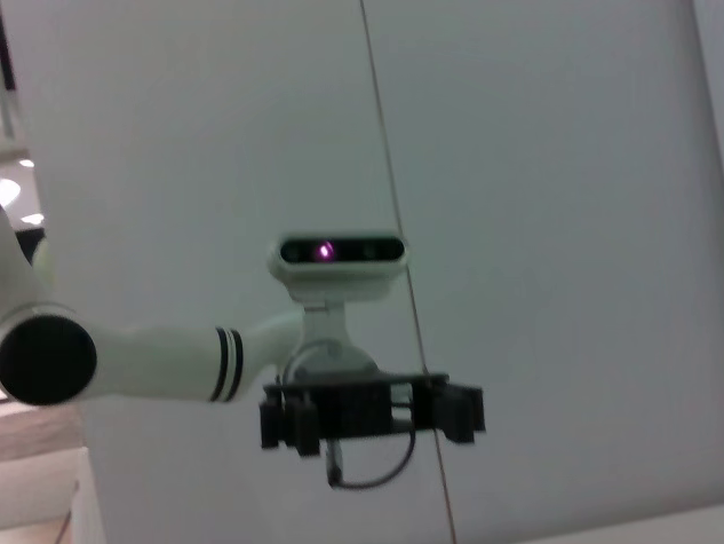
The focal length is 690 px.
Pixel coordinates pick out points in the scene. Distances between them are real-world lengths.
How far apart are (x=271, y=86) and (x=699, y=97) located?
43.9 cm

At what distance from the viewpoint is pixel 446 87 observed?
2.306ft

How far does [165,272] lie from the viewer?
695mm

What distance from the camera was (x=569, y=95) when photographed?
712 mm

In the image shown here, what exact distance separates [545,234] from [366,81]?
0.788 ft

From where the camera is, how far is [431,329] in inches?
28.09

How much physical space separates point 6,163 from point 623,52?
10.284 ft

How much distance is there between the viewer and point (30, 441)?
318.3 cm

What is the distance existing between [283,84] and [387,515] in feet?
1.477

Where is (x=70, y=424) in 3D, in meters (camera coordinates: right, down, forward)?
(-1.366, 0.714, 3.288)

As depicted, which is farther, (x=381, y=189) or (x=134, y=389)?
(x=381, y=189)

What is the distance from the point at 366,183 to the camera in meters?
0.701

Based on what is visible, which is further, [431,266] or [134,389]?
[431,266]

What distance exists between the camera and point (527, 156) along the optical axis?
0.713 metres

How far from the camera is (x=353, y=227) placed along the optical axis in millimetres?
701

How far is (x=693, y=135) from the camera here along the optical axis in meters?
0.723

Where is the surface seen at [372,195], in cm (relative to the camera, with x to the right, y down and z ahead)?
(1.0, -7.8, 70.2)

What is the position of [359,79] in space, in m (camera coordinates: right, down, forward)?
(-0.002, -0.193, 0.697)

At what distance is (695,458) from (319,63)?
1.873ft

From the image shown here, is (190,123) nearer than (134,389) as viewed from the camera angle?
No

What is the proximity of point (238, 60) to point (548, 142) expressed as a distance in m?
0.324
